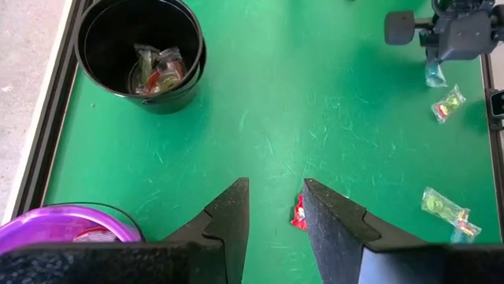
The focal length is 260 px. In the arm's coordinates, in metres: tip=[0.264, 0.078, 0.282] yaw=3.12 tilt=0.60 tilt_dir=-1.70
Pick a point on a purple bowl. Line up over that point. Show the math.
Purple bowl: pixel (47, 225)
Where the gripper would land: (247, 203)
Offset right in the picture ≈ -0.208 m
Offset up in the picture ≈ -0.026 m
Picture right, in the arm's axes = (cos(yaw), sin(yaw)) = (cos(3.12), sin(3.12)) = (-1.000, 0.022)
Picture up, in the arm's axes = (-sin(yaw), cos(yaw)) = (-0.022, -1.000)
Move = offset right × picture right + offset up × picture up = -0.208 × (-1.000, 0.022) + (-0.026) × (-0.022, -1.000) = (0.209, 0.021) m
Target = tip + move = (0.264, 0.078) + (0.209, 0.021) = (0.473, 0.099) m
Length of the move = √(0.209² + 0.021²) = 0.210 m
Lined up to begin with (within 0.02 m)? 0.210 ≥ 0.02, so no
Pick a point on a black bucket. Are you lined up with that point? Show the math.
Black bucket: pixel (99, 67)
Where the gripper would land: (247, 203)
Offset right in the picture ≈ -0.198 m
Offset up in the picture ≈ 0.169 m
Picture right, in the arm's axes = (cos(yaw), sin(yaw)) = (cos(3.12), sin(3.12)) = (-1.000, 0.022)
Picture up, in the arm's axes = (-sin(yaw), cos(yaw)) = (-0.022, -1.000)
Move = offset right × picture right + offset up × picture up = -0.198 × (-1.000, 0.022) + 0.169 × (-0.022, -1.000) = (0.194, -0.173) m
Target = tip + move = (0.264, 0.078) + (0.194, -0.173) = (0.458, -0.095) m
Length of the move = √(0.194² + (-0.173)²) = 0.260 m
Lined up (within 0.02 m)? 0.260 ≥ 0.02, so no
